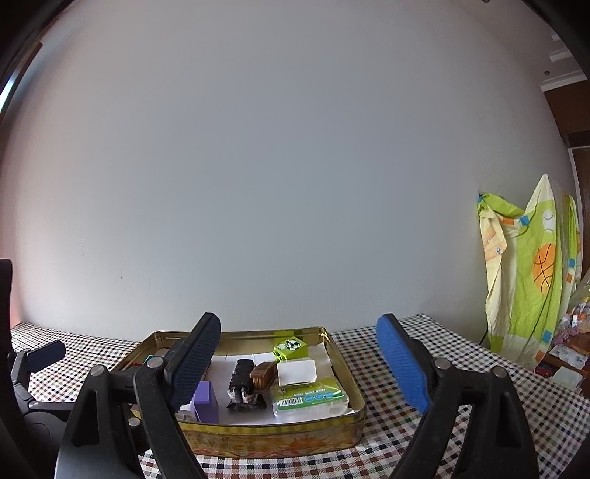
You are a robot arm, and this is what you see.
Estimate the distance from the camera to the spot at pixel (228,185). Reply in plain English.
The distance between the camera and the spot at pixel (228,185) comes out to 34.9 centimeters.
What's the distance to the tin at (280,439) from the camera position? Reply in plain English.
The tin at (280,439) lies at roughly 13.1 centimeters from the camera.
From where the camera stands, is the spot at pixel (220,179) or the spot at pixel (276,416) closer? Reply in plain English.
Between the spot at pixel (220,179) and the spot at pixel (276,416), the one that comes first in depth is the spot at pixel (276,416).
